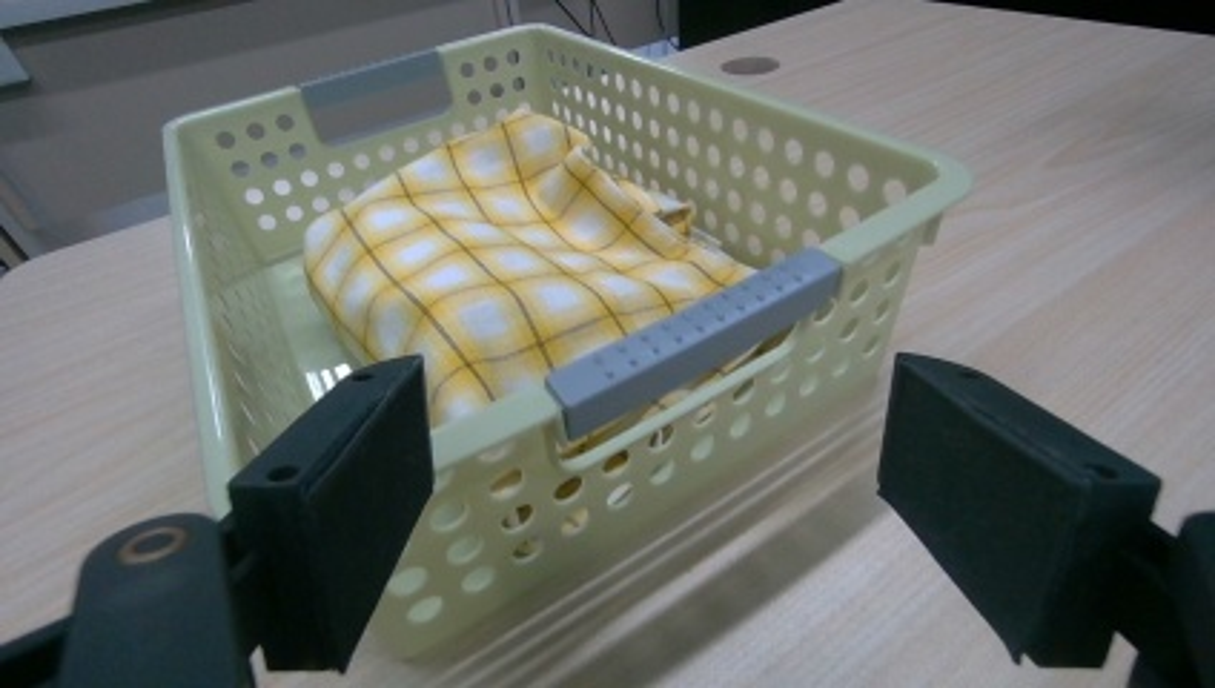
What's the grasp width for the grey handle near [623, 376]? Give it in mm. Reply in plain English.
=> Around 14 mm, I'd say.
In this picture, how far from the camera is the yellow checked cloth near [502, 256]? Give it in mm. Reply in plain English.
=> Estimated at 242 mm.
